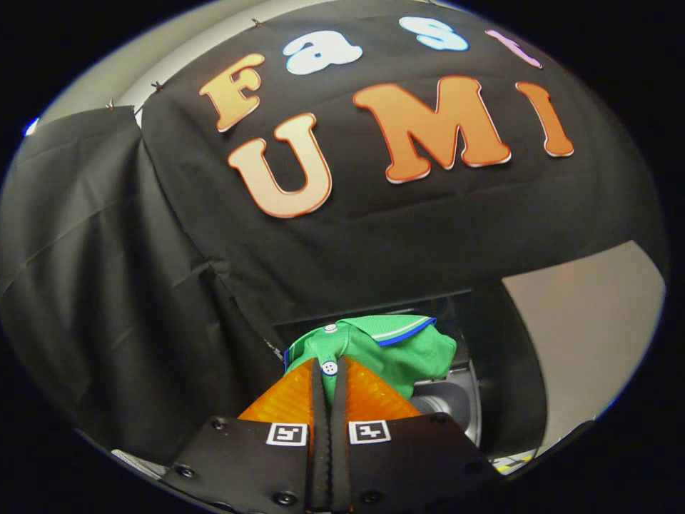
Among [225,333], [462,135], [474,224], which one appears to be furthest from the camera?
[225,333]

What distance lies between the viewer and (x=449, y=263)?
0.640 metres

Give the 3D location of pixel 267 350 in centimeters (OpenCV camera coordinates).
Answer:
(-30.3, 44.1, 84.0)

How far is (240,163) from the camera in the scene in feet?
1.999

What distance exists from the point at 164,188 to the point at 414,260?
2.946ft

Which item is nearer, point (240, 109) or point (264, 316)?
point (240, 109)

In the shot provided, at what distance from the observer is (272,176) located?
0.617m

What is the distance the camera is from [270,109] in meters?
0.506

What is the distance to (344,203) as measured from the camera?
0.622 metres

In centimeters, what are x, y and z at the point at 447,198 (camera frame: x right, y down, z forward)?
(28.4, -18.2, 55.7)

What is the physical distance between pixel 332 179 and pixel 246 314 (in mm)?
640

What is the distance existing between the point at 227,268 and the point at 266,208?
0.297m

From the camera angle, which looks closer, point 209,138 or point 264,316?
point 209,138

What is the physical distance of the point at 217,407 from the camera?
0.526m

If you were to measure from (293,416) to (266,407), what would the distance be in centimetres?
1.4

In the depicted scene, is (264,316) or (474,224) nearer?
(474,224)

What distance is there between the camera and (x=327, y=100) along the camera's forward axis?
1.556ft

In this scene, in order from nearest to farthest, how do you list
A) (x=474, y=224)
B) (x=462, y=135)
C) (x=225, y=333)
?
(x=462, y=135) → (x=474, y=224) → (x=225, y=333)

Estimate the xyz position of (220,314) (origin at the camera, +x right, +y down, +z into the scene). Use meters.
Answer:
(-0.434, 0.237, 0.719)

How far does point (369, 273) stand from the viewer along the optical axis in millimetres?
711

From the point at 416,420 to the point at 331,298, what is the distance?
2.420ft

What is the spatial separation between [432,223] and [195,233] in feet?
2.532

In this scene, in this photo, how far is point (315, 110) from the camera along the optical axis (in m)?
0.495
